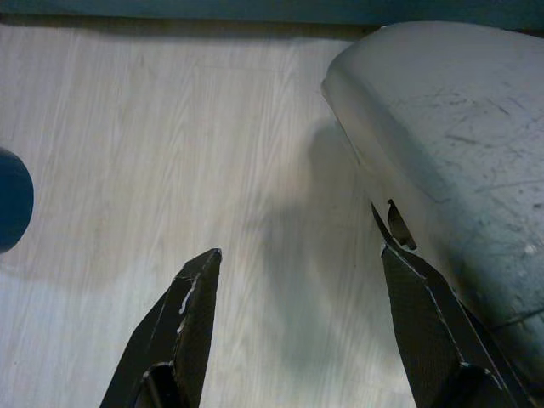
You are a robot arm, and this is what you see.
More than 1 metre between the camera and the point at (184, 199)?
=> no
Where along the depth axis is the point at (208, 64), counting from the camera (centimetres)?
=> approximately 56.9 centimetres
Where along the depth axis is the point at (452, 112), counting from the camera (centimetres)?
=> approximately 11.8 centimetres
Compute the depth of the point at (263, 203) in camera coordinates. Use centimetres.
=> approximately 50.7 centimetres
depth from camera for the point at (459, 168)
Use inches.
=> approximately 3.9 inches
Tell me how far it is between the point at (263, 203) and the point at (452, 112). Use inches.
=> approximately 15.7 inches
